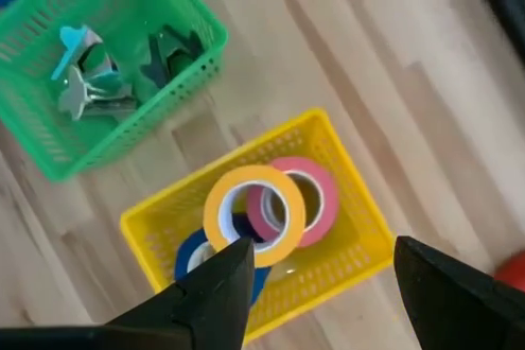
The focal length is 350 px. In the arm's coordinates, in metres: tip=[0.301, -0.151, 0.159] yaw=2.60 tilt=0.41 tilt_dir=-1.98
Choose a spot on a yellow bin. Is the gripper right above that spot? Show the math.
Yellow bin: pixel (151, 243)
Going straight down, the gripper lands at: (323, 228)
Error right in the picture ≈ -0.117 m
Error up in the picture ≈ -0.011 m
Picture right, in the arm's axes = (cos(yaw), sin(yaw)) = (cos(2.60), sin(2.60)) = (-0.857, 0.516)
Picture up, in the arm's axes = (-sin(yaw), cos(yaw)) = (-0.516, -0.857)
Move = error right * picture right + error up * picture up = -0.117 * (-0.857, 0.516) + (-0.011) * (-0.516, -0.857) = (0.106, -0.051) m
Target = tip + move = (0.301, -0.151) + (0.106, -0.051) = (0.407, -0.202) m
Length of the move = sqrt(0.106^2 + (-0.051)^2) = 0.118 m
Lined up (within 0.02 m)? 0.118 >= 0.02, so no
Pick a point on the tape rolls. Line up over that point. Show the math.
Tape rolls: pixel (268, 216)
Going straight down, the gripper lands at: (323, 228)
Error right in the picture ≈ -0.036 m
Error up in the picture ≈ 0.008 m
Picture right, in the arm's axes = (cos(yaw), sin(yaw)) = (cos(2.60), sin(2.60)) = (-0.857, 0.516)
Picture up, in the arm's axes = (-sin(yaw), cos(yaw)) = (-0.516, -0.857)
Move = error right * picture right + error up * picture up = -0.036 * (-0.857, 0.516) + 0.008 * (-0.516, -0.857) = (0.027, -0.025) m
Target = tip + move = (0.301, -0.151) + (0.027, -0.025) = (0.328, -0.176) m
Length of the move = sqrt(0.027^2 + (-0.025)^2) = 0.037 m
Lined up already (within 0.02 m)? 0.037 >= 0.02, so no
